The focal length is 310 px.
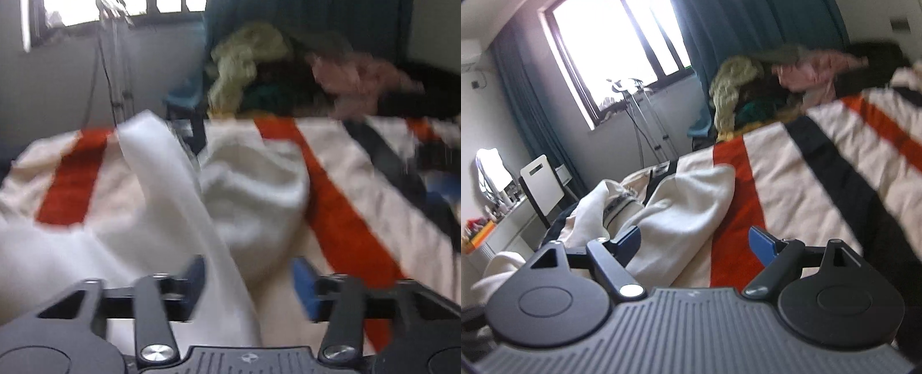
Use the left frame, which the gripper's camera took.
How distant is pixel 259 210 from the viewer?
37.9cm

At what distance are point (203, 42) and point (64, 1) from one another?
0.888 metres

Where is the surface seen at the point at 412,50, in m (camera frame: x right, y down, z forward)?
(1.224, -0.941, 1.706)

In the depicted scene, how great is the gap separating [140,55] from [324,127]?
47.76 inches

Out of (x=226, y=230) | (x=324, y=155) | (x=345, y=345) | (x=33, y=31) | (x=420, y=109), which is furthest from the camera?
(x=33, y=31)

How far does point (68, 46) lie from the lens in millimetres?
1390

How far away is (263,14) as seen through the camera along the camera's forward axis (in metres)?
1.468

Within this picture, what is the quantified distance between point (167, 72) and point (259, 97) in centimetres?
60.9

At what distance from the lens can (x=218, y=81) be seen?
52.29 inches

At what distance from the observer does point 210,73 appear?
1451mm

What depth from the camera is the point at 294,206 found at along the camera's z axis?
39.0cm

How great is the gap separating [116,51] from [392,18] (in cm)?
171.0

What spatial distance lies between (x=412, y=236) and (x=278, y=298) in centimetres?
22.1

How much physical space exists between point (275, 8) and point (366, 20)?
24.91 inches

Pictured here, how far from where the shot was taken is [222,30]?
1.448 meters

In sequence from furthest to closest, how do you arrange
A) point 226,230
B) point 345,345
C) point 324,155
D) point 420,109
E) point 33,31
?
point 33,31 → point 420,109 → point 324,155 → point 226,230 → point 345,345

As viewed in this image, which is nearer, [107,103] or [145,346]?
[145,346]

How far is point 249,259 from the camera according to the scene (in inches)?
13.13

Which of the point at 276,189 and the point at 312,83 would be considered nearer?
the point at 276,189

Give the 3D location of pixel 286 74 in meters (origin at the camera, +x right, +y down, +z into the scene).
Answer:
(0.243, -0.499, 1.297)

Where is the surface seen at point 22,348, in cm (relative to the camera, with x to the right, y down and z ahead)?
(-5.0, 3.8, 5.4)

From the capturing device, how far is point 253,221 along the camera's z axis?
0.364 m

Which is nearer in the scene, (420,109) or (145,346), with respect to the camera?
(145,346)
